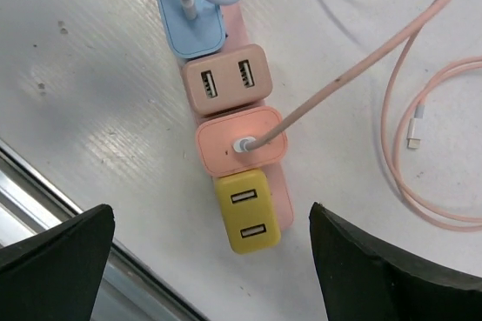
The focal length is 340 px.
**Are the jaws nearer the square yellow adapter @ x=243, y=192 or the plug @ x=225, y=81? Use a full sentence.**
Between the square yellow adapter @ x=243, y=192 and the plug @ x=225, y=81, the end effector is closest to the square yellow adapter.

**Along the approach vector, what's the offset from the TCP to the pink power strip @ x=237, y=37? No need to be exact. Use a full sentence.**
The forward offset of the pink power strip @ x=237, y=37 from the gripper's fingertips along the gripper's axis is 4 inches.

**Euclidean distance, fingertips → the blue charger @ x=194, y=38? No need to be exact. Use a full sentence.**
From the fingertips, the distance to the blue charger @ x=194, y=38 comes to 3 inches.

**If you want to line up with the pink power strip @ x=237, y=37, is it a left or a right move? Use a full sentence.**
For alignment with the pink power strip @ x=237, y=37, the direction of travel is right.

